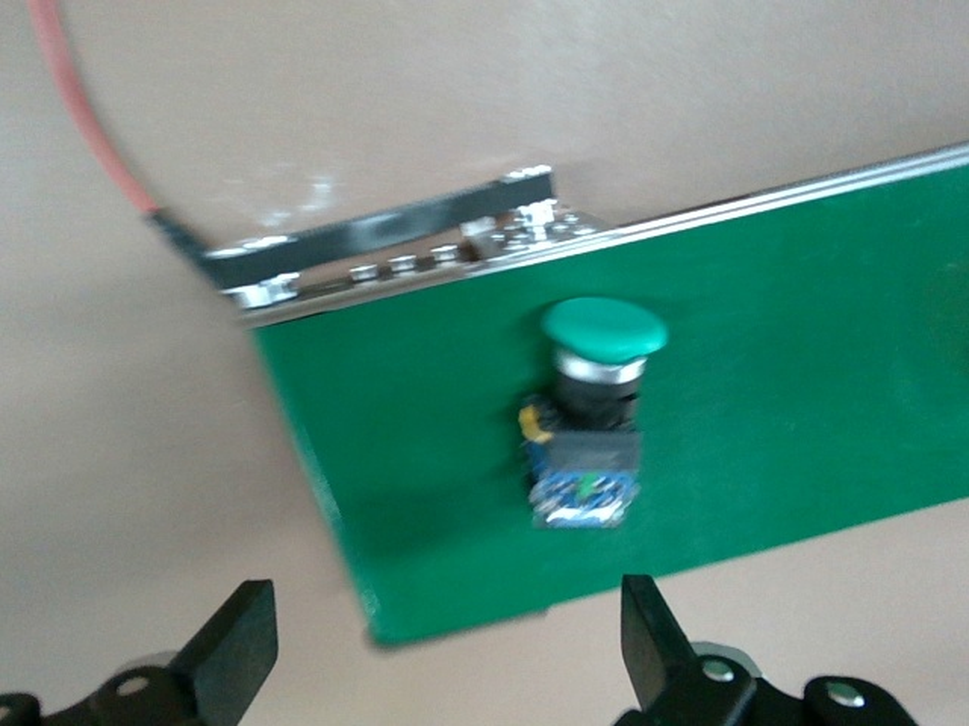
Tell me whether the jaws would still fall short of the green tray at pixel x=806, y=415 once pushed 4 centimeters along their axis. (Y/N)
Y
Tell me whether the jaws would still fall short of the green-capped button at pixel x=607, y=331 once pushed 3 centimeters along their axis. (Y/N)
Y
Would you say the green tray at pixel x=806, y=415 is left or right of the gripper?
right
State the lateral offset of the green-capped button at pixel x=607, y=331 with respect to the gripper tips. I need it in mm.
right: 50 millimeters
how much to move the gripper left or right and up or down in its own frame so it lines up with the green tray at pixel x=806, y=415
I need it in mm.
right: 137 millimeters / up: 38 millimeters
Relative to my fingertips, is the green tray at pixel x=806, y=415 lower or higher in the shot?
higher
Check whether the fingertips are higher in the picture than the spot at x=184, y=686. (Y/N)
Y
